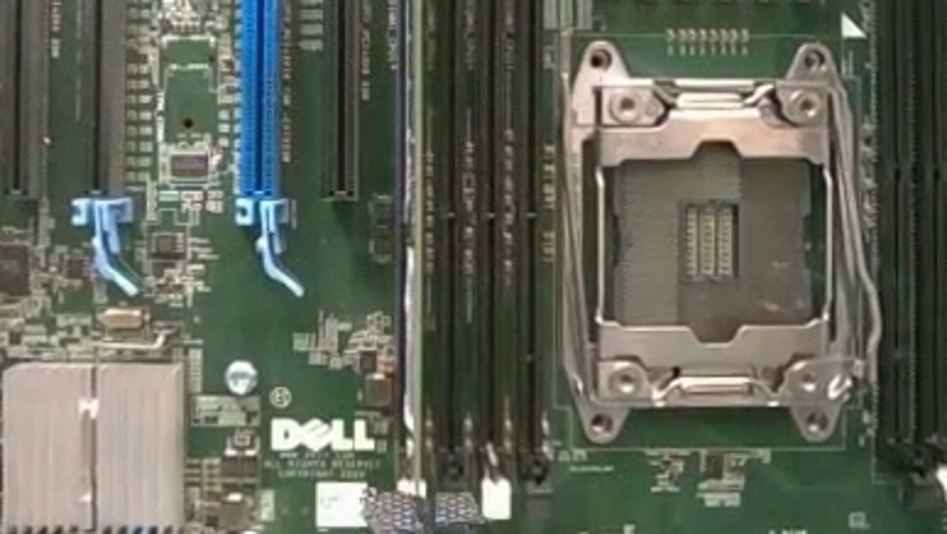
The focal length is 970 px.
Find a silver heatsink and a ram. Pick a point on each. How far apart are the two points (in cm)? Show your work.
Silver heatsink: pixel (91, 442), depth ≈ 24.3 cm
Ram: pixel (409, 175), depth ≈ 24.9 cm
Gap in the image plane ≈ 10.5 cm
Depth gap = 24.9 - 24.3 = 0.6 cm
Distance = √(gap in the image plane² + depth gap²) = √(10.5² + 0.6²) = 10.5 cm
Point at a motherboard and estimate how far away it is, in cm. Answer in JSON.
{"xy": [206, 91], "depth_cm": 25.4}
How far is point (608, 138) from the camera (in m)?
0.245
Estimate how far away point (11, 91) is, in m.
0.244
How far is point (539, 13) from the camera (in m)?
0.252
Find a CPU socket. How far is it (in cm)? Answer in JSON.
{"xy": [715, 229], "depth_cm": 25.1}
